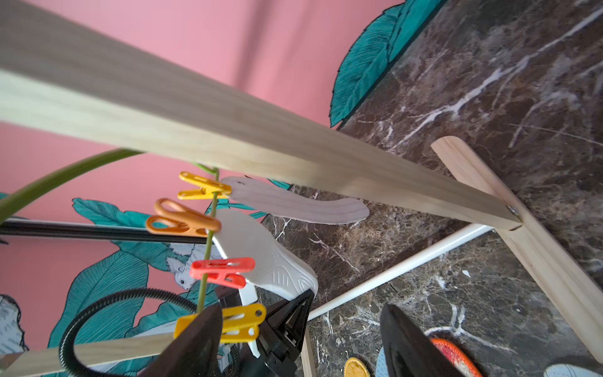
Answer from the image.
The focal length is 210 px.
Is the gripper lined up with the yellow clip near (241,318) to within 0.032 m?
A: Yes
B: No
B
